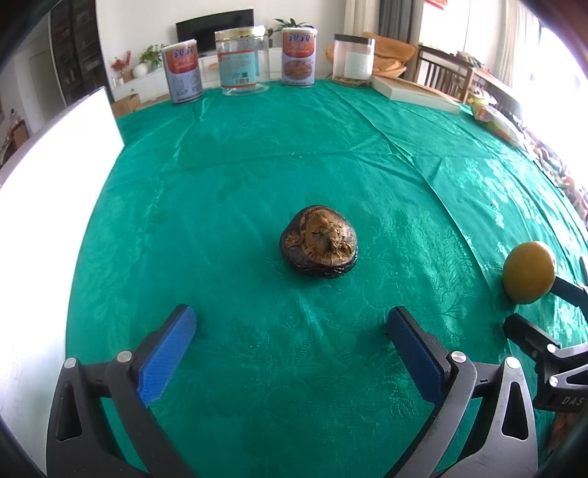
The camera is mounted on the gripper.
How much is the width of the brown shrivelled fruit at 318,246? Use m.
0.041 meters

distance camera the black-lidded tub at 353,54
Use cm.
31.4 centimeters

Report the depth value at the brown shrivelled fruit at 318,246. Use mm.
112 millimeters

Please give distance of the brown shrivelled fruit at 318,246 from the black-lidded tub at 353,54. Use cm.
43.1 centimeters

